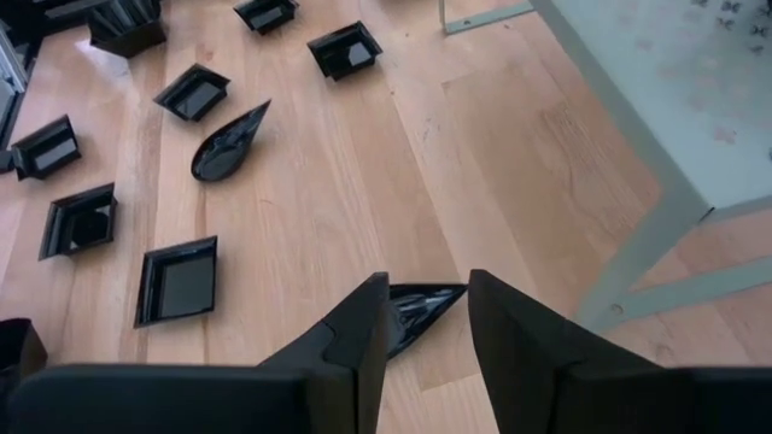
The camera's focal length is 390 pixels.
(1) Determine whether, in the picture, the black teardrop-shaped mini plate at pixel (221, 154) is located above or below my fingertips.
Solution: above
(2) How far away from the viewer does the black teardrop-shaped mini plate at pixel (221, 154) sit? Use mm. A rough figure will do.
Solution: 350
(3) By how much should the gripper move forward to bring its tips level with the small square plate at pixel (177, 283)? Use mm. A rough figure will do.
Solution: 167
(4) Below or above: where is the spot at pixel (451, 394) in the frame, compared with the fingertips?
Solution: below
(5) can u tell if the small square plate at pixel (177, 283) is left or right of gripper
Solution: left
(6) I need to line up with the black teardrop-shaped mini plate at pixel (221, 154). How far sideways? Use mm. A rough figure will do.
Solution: left: 161
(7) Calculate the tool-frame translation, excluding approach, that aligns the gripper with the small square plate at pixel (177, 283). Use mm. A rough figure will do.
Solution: left: 173, then down: 97
